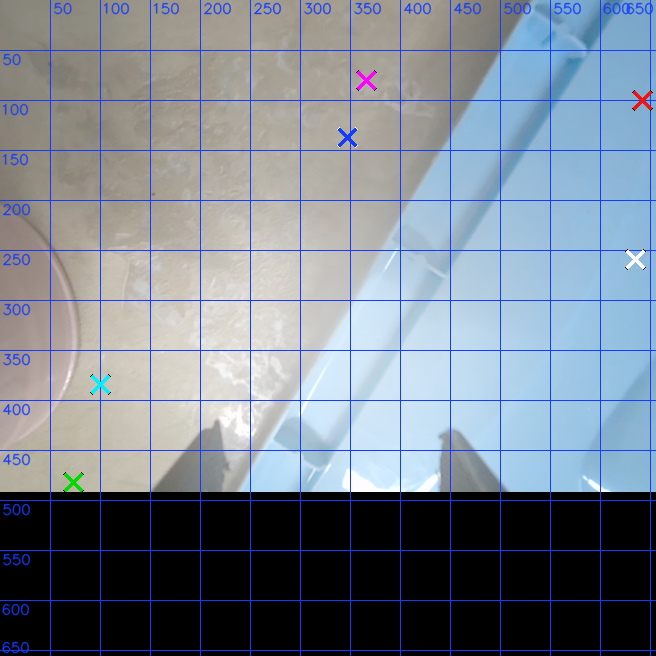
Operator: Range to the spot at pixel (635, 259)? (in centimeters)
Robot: 12.3
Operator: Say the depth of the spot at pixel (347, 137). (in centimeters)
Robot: 12.6
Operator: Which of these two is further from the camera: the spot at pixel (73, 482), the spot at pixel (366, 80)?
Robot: spot at pixel (73, 482)
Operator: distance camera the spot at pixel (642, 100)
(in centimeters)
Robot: 11.6
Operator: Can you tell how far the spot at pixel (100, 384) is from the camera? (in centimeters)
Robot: 14.4
